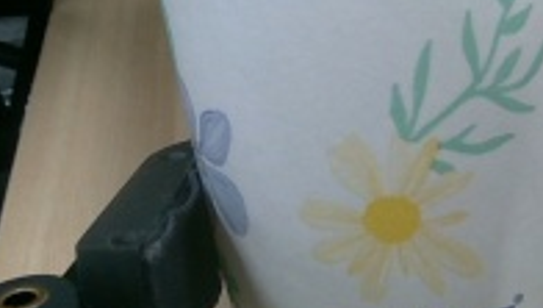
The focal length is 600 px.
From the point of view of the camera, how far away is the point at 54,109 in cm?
31.3

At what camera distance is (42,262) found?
25.5cm

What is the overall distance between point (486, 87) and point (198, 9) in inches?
1.30

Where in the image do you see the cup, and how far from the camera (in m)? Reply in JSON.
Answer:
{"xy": [394, 126], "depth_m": 0.065}

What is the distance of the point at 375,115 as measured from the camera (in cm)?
6.5

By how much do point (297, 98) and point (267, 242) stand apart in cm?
2.1

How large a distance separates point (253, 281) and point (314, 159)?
0.077 ft

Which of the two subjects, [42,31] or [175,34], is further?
[42,31]

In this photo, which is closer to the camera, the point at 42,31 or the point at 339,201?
the point at 339,201

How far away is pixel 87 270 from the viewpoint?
0.07 metres

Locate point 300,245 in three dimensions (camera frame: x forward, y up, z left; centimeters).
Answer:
(7.5, -1.1, -0.4)

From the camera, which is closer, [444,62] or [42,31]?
[444,62]

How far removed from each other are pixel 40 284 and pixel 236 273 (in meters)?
0.03

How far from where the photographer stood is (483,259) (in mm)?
71

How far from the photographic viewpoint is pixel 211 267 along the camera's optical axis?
3.53 inches

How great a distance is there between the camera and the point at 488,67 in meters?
0.06

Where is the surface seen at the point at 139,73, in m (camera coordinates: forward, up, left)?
(0.314, 0.041, 0.065)

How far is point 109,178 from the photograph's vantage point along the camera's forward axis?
274 mm
